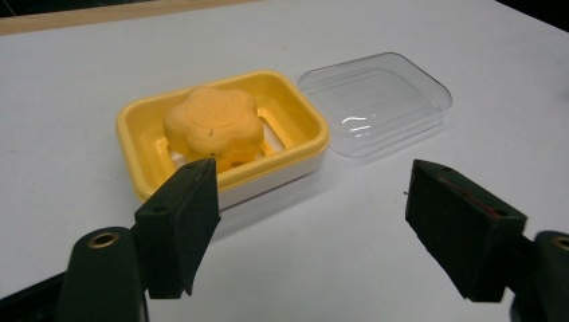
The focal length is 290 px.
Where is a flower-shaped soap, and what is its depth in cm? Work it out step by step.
Position in the image: (212, 124)
Edges: (169, 142), (257, 113)
Apparent size = √((257 − 169)² + (142 − 113)²) = 93 px
Physical size ≈ 6.0 cm
Distance = focal length × physical size ÷ apparent size = 290 × 6.0 ÷ 93 = 18.7 cm
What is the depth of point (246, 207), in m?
0.198
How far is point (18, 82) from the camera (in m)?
0.256
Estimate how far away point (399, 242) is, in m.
0.191
